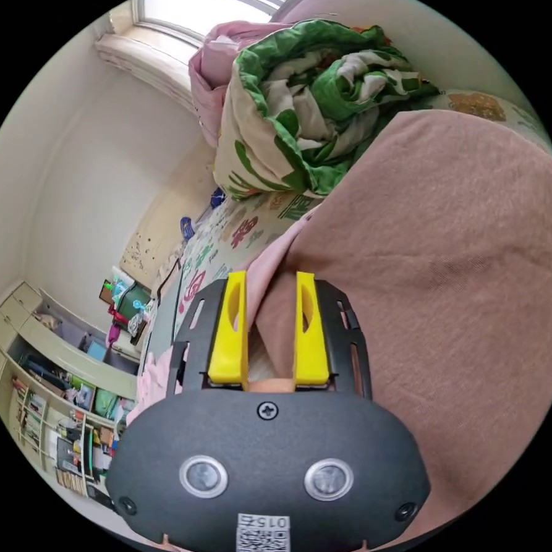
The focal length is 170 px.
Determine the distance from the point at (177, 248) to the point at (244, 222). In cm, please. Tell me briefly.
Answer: Straight-line distance, the point at (177, 248) to the point at (244, 222): 164.2 cm.
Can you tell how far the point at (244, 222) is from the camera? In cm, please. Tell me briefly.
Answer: Along the camera's viewing axis, the point at (244, 222) is 68.7 cm out.
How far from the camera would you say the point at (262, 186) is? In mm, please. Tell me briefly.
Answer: The distance from the camera to the point at (262, 186) is 433 mm.
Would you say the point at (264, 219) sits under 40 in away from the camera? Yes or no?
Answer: Yes
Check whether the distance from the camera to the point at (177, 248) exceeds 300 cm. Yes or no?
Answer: No
